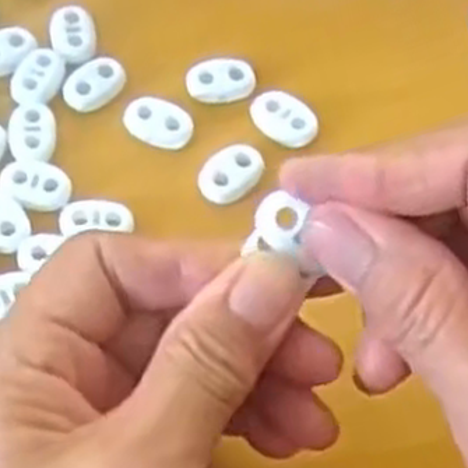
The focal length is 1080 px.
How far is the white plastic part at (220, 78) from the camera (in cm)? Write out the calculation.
Edges: (184, 83), (256, 76)
Actual span ≈ 2.4 cm
Span in the image = √((256 − 184)² + (83 − 76)²) = 72 px
Distance = focal length × actual span ÷ span in the image = 1080 × 2.4 ÷ 72 = 36.0 cm
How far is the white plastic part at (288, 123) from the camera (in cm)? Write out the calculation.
Edges: (251, 119), (318, 120)
Actual span ≈ 2.2 cm
Span in the image = √((318 − 251)² + (120 − 119)²) = 67 px
Distance = focal length × actual span ÷ span in the image = 1080 × 2.2 ÷ 67 = 35.5 cm
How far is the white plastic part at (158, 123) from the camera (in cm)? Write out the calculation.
Edges: (124, 110), (192, 137)
Actual span ≈ 2.4 cm
Span in the image = √((192 − 124)² + (137 − 110)²) = 73 px
Distance = focal length × actual span ÷ span in the image = 1080 × 2.4 ÷ 73 = 35.5 cm
